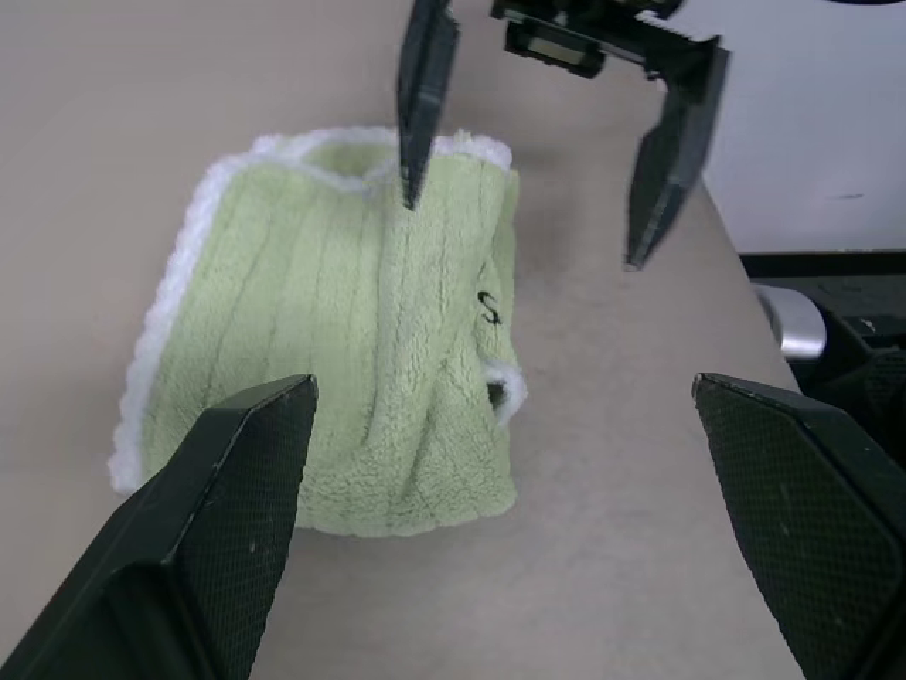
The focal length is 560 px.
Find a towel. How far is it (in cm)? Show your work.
Location: (341, 369)
Edge pixels: (152, 305), (512, 345)
Size in pixels = √((512 - 152)² + (345 - 305)²) = 362 px
Actual size ≈ 12.9 cm
Distance from the camera = focal length · actual size / size in pixels = 560 · 12.9 / 362 = 20.0 cm
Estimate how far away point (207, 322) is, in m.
0.193
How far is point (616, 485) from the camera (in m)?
0.183
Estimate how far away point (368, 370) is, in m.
0.184
